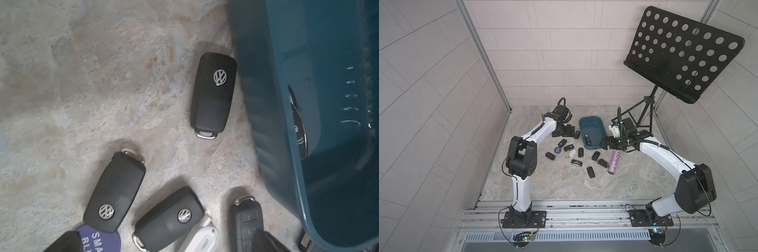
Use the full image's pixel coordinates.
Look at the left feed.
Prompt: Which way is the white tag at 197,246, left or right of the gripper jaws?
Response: right

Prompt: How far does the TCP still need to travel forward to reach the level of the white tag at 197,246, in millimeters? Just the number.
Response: 56

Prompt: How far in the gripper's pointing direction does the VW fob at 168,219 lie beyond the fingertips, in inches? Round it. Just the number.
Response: 2

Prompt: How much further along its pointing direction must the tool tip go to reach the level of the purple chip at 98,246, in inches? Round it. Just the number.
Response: 2

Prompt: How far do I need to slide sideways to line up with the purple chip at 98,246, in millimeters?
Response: 63 to the left

